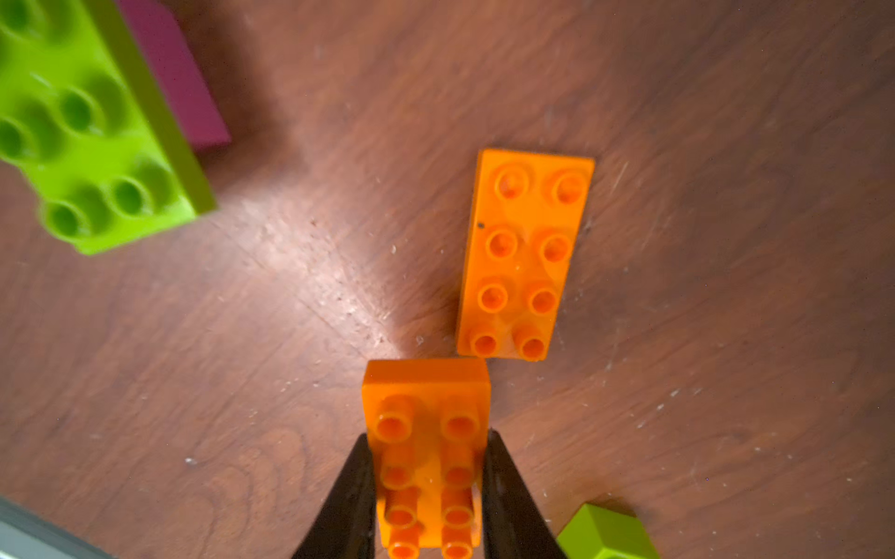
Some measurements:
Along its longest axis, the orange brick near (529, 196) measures 6 centimetres.
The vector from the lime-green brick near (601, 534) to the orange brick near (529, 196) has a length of 15 centimetres.
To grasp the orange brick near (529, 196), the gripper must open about 3 centimetres.
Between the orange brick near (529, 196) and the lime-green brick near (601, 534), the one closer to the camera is the orange brick.
